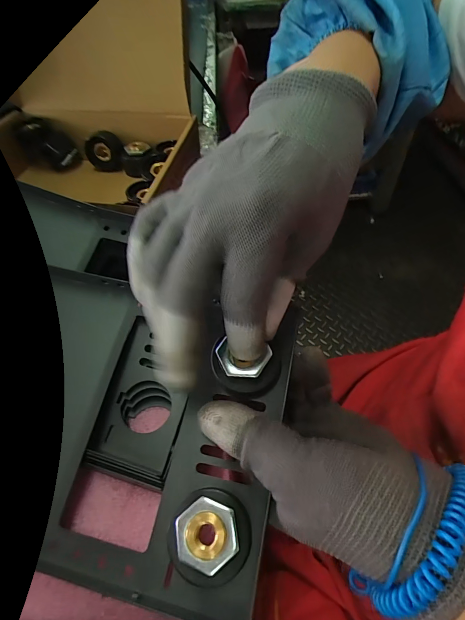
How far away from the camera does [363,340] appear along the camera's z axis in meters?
1.129

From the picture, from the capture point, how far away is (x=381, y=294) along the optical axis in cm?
129.0

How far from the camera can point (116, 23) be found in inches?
12.90

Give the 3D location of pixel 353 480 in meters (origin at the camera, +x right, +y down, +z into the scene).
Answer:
(0.046, 0.065, 0.134)

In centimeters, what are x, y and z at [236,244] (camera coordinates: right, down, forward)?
(0.2, -2.6, 14.2)

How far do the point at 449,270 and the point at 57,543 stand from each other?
60.12 inches

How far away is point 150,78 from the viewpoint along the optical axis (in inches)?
15.15

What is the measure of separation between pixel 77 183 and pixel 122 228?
220 mm

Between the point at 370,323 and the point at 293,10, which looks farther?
the point at 370,323

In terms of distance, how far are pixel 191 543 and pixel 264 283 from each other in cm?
11.9

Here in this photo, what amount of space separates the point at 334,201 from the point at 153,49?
12.34 inches

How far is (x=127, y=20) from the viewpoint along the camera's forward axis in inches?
12.80

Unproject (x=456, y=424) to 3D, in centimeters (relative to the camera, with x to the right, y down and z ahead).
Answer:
(13.8, 7.0, 21.8)

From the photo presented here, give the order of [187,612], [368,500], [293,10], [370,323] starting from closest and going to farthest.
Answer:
[368,500] → [187,612] → [293,10] → [370,323]

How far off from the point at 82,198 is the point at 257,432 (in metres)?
0.397

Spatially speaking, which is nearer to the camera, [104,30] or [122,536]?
[122,536]

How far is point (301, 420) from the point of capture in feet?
0.659

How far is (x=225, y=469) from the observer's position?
0.591ft

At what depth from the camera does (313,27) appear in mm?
247

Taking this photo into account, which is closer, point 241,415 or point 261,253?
point 261,253

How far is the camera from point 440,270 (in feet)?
4.420

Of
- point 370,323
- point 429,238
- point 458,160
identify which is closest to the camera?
point 370,323

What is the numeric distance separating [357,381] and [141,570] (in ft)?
1.000
